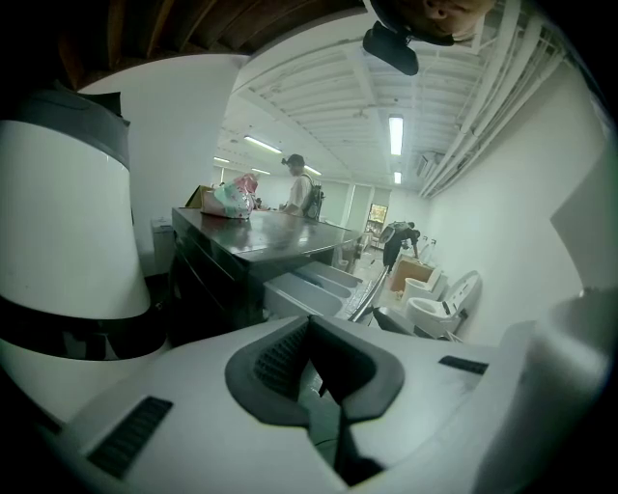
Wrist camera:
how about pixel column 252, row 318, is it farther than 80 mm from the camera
Yes.
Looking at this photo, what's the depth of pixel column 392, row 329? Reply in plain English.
Depth: 164 mm.
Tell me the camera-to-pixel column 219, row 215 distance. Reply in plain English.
414 mm, roughly.
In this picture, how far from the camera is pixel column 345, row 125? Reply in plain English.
Roughly 2380 mm from the viewpoint.
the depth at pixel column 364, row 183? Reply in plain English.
4802 mm or so.
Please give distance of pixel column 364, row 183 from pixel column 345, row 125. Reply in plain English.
The distance is about 2745 mm.
